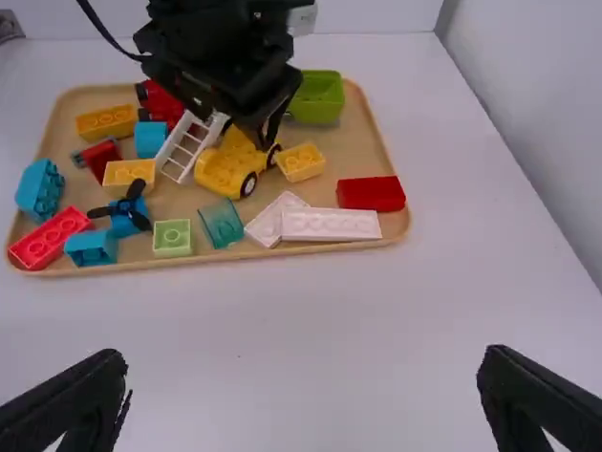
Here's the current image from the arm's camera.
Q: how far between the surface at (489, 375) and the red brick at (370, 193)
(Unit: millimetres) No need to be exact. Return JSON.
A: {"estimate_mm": 300}
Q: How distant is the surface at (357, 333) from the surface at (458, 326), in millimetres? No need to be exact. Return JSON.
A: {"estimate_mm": 91}
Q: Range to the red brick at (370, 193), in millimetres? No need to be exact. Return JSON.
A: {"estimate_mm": 380}
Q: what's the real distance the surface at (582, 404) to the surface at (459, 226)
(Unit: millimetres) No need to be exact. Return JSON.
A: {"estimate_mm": 355}
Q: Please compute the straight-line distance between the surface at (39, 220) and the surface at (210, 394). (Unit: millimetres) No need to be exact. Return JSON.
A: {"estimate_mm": 230}
